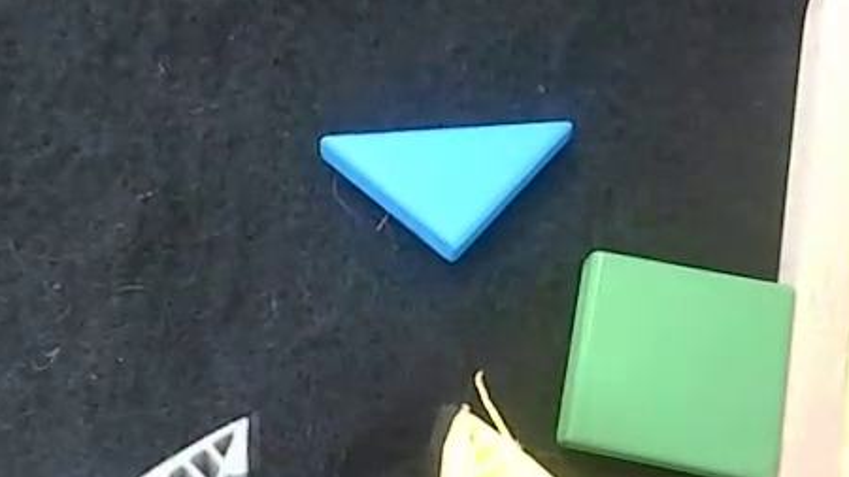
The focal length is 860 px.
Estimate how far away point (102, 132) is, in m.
0.178
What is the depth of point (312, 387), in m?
0.162
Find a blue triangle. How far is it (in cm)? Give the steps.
Location: (448, 176)
Opposite edges: (445, 126), (454, 260)
Span in the image = √((454 − 445)² + (260 − 126)²) = 134 px
Actual span ≈ 2.6 cm
Distance = focal length × actual span / span in the image = 860 × 2.6 / 134 = 16.7 cm
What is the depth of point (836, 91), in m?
0.159
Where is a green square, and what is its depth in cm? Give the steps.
Location: (674, 364)
Opposite edges: (661, 467), (696, 269)
Span in the image = √((696 − 661)² + (467 − 269)²) = 201 px
Actual span ≈ 3.5 cm
Distance = focal length × actual span / span in the image = 860 × 3.5 / 201 = 15.0 cm
